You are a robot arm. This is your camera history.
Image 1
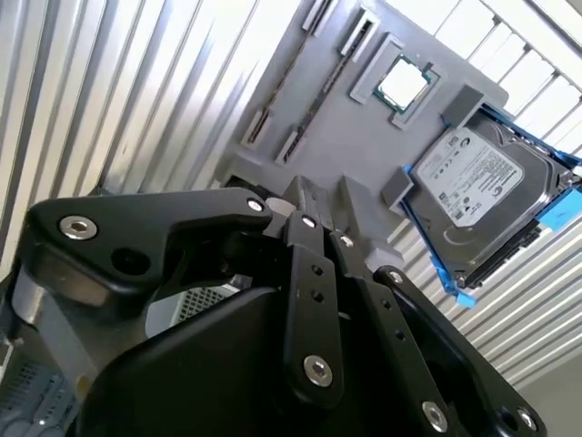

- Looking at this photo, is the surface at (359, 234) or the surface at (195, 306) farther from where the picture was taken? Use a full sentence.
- Of the surface at (359, 234) and the surface at (195, 306), the one sitting further away is the surface at (195, 306).
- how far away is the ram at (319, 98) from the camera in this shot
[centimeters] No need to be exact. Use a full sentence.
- From where the picture was taken, the ram at (319, 98) is about 32 cm away.
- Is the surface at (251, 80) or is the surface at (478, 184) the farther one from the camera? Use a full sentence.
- Between the surface at (251, 80) and the surface at (478, 184), the one lying at greater depth is the surface at (251, 80).
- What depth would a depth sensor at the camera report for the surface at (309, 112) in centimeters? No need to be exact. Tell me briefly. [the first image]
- The surface at (309, 112) is at a depth of 33 cm.
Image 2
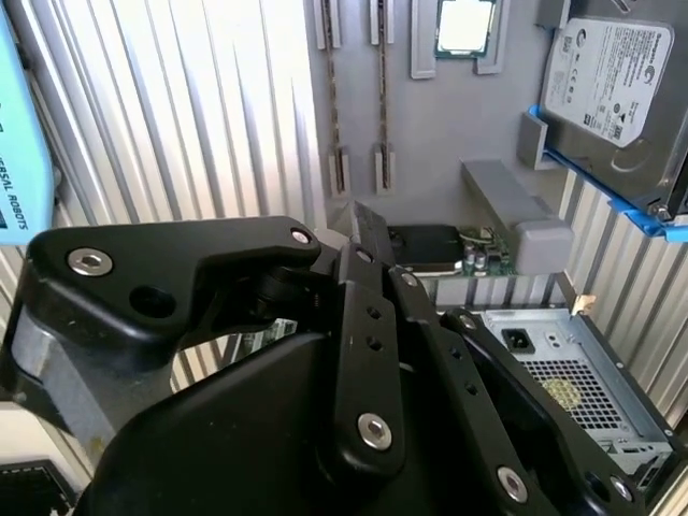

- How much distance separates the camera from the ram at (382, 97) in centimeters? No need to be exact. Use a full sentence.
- The image puts the ram at (382, 97) at a depth of 32 cm.
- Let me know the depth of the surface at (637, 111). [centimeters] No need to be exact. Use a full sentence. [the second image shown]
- The range from the camera to the surface at (637, 111) is 22 cm.
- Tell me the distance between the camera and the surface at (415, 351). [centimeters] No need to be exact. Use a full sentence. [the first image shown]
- As far as I can tell, the surface at (415, 351) is 8 cm from the camera.
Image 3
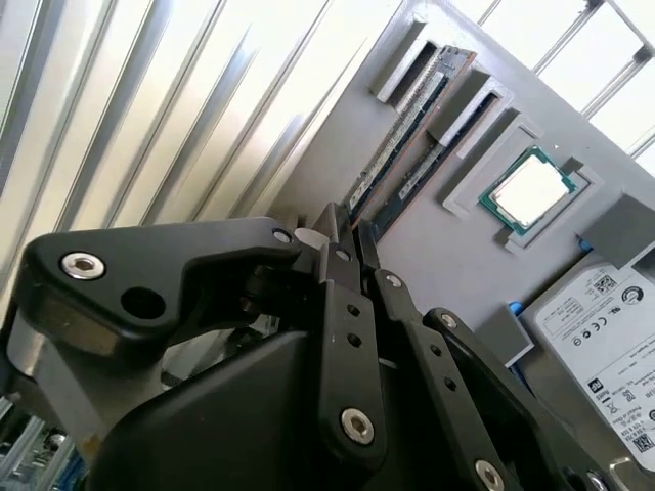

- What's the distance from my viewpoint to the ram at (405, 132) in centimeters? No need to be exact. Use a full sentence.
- Relative to the camera, the ram at (405, 132) sits at a depth of 14 cm.
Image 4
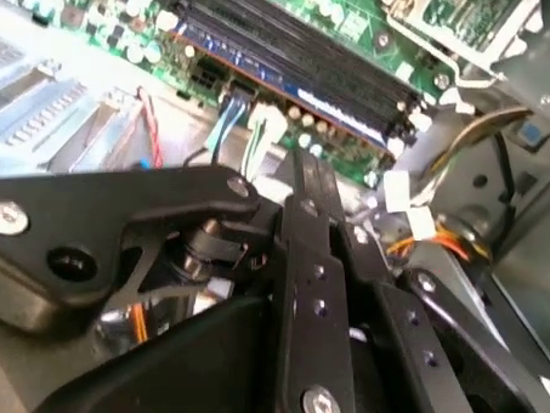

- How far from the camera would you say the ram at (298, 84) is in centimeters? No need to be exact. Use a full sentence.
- The ram at (298, 84) has a depth from the camera of 26 cm.
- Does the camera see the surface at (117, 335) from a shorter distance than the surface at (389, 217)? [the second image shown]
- Yep
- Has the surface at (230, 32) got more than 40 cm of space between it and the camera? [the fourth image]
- Nope
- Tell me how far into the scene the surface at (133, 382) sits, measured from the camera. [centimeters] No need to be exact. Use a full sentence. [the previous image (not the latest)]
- The camera is separated from the surface at (133, 382) by 6 cm.
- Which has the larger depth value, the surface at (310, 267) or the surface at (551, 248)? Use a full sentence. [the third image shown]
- From the camera's viewpoint, the farther of the surface at (310, 267) and the surface at (551, 248) is the surface at (551, 248).
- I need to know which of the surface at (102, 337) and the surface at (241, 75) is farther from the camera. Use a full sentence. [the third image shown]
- Comparing the surface at (102, 337) with the surface at (241, 75), the object at greater depth is the surface at (241, 75).
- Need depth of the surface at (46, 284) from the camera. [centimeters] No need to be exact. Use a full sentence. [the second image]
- In camera coordinates, the surface at (46, 284) has a depth of 6 cm.
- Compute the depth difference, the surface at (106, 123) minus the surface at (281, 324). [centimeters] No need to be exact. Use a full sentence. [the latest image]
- The depth of the surface at (106, 123) exceeds that of the surface at (281, 324) by 16 cm.
